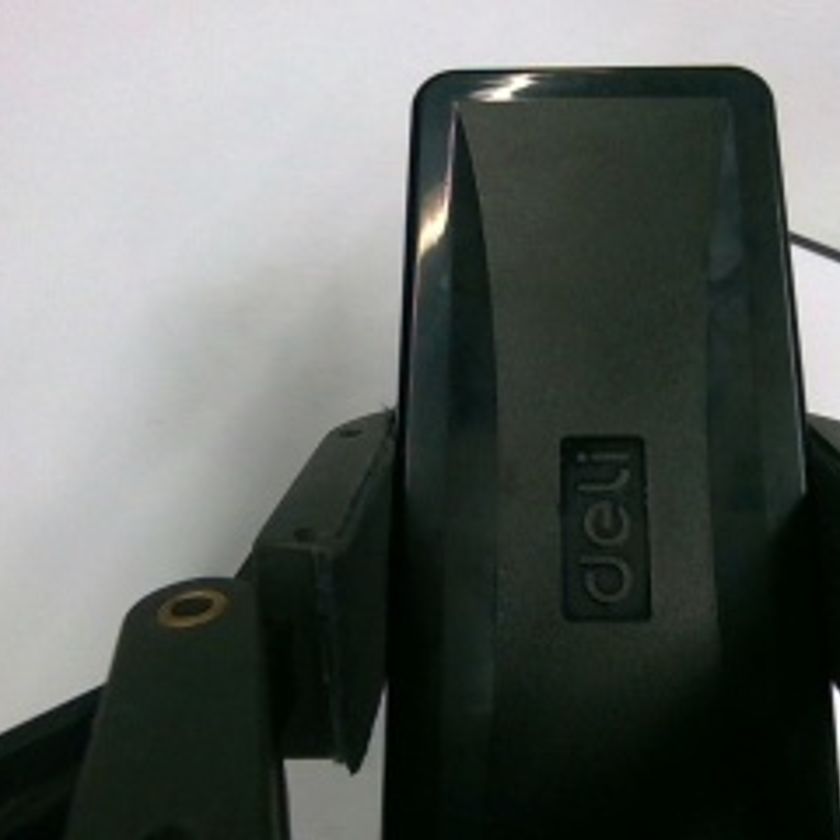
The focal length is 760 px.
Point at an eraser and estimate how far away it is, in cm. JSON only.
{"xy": [603, 456], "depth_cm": 8.0}
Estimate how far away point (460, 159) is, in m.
0.089
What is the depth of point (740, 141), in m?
0.090
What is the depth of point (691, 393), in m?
0.082
